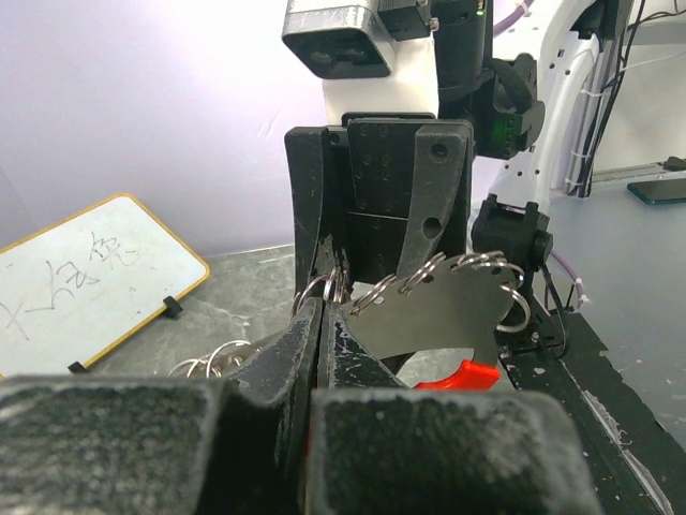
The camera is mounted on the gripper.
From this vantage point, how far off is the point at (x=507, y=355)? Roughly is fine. 50 cm
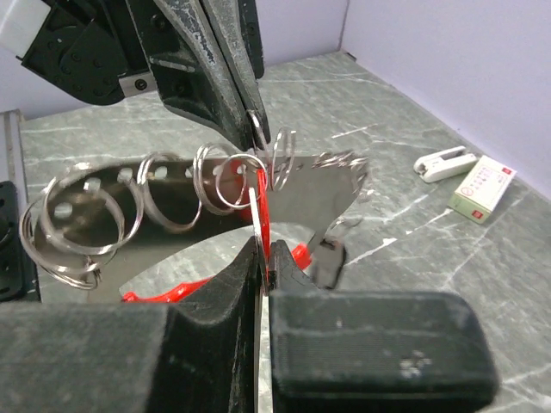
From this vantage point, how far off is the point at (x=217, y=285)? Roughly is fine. 9 cm
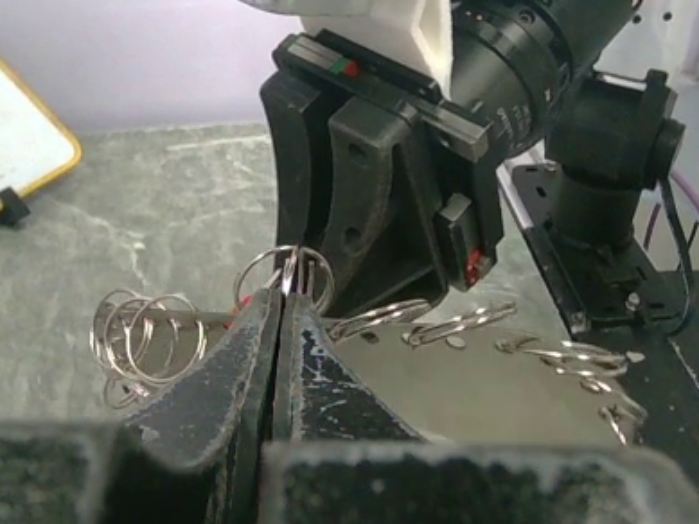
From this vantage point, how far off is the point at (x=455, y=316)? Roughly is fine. 51 cm
